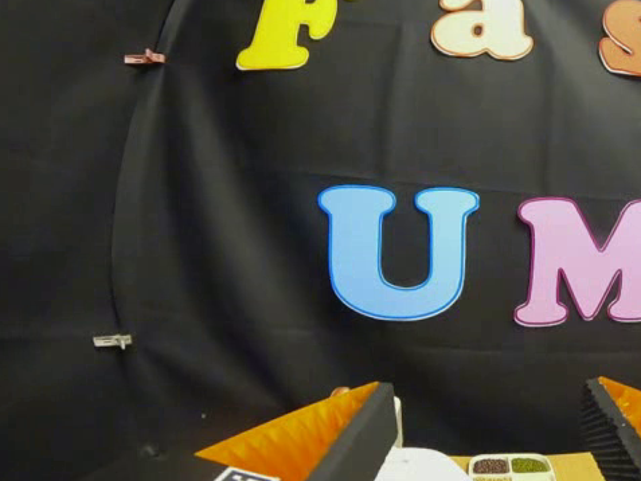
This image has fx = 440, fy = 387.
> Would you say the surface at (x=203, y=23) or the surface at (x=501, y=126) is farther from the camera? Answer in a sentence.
The farther one is the surface at (x=203, y=23).
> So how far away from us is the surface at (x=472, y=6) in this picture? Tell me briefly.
About 0.823 m.
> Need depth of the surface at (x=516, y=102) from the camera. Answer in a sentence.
It's roughly 0.796 m from the lens.
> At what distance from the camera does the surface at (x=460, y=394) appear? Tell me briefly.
Looks like 0.836 m.
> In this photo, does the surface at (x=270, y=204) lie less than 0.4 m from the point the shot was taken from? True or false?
False
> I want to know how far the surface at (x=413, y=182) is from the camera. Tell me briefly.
Depth: 0.864 m.
